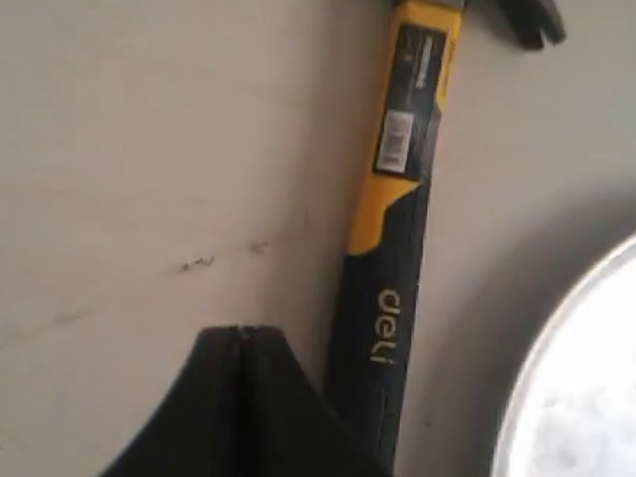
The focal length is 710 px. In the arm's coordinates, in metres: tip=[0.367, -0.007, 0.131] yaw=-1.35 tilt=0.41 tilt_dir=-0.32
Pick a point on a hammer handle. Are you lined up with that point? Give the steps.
Hammer handle: pixel (375, 305)
Going straight down, the gripper lands at: (153, 271)
Error right in the image ≈ 0.077 m
Error up in the image ≈ -0.010 m
Image right, in the arm's axes = (cos(yaw), sin(yaw)) = (cos(-1.35), sin(-1.35)) = (0.219, -0.976)
Image up, in the arm's axes = (-sin(yaw), cos(yaw)) = (0.976, 0.219)
Move = error right · image right + error up · image up = 0.077 · (0.219, -0.976) + (-0.010) · (0.976, 0.219) = (0.007, -0.077) m
New position = tip + move = (0.367, -0.007) + (0.007, -0.077) = (0.374, -0.084) m
Length of the move = √(0.007² + (-0.077)²) = 0.077 m
Lined up (within 0.02 m)? 0.077 ≥ 0.02, so no
